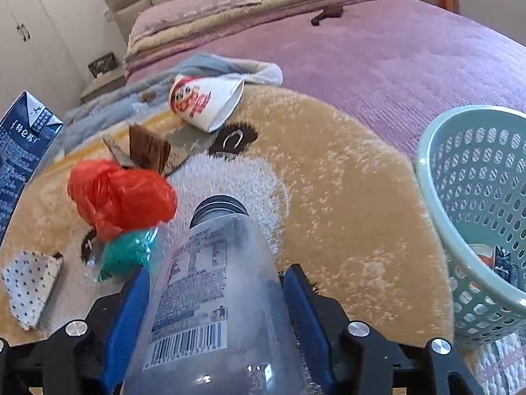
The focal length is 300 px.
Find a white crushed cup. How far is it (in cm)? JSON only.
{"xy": [206, 102], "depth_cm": 32.3}
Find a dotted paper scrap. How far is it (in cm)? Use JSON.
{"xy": [33, 287], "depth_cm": 25.1}
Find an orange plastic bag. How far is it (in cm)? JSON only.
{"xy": [119, 195], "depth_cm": 23.7}
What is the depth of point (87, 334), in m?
0.07
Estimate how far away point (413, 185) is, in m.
0.20
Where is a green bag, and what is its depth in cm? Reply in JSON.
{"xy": [129, 253], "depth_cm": 22.5}
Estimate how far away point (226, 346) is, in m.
0.08
